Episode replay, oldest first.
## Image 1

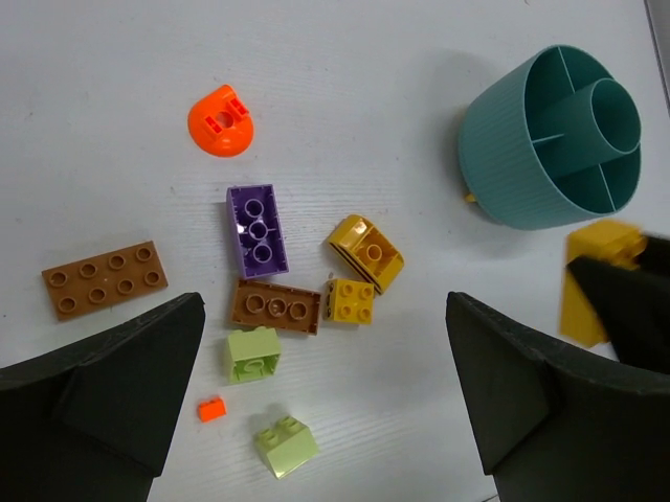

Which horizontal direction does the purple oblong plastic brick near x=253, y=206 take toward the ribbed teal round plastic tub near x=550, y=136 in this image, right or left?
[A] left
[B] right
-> [B] right
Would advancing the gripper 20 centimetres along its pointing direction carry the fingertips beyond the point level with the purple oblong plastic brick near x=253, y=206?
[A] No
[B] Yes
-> [B] Yes
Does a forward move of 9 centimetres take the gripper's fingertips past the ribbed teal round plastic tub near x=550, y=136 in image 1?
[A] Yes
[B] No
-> [B] No
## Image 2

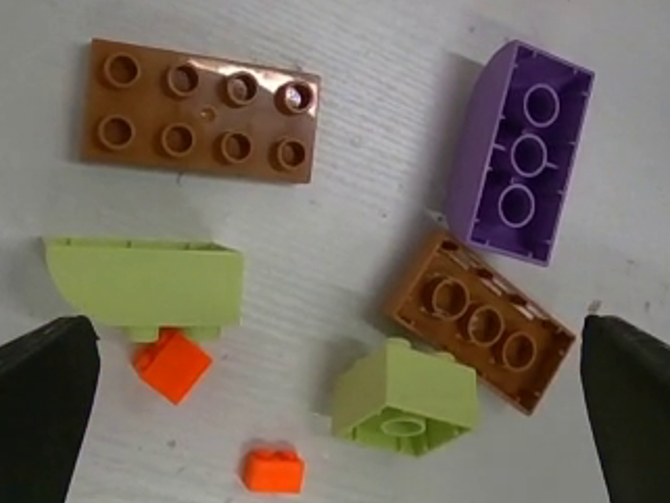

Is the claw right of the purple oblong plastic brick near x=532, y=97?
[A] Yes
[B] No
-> [B] No
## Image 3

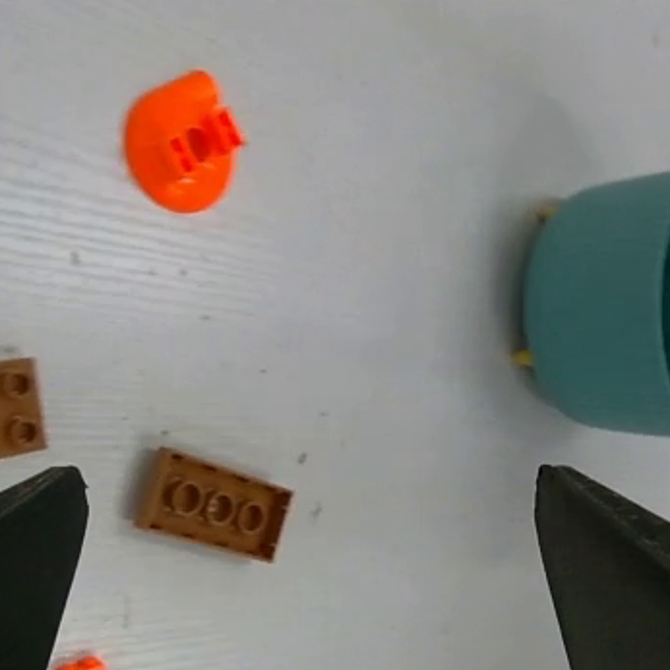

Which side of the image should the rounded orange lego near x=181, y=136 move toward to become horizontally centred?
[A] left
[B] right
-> [B] right
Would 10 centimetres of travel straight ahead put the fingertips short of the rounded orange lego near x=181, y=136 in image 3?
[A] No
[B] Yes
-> [B] Yes
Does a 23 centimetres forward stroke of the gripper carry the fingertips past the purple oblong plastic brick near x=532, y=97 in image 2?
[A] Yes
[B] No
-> [A] Yes
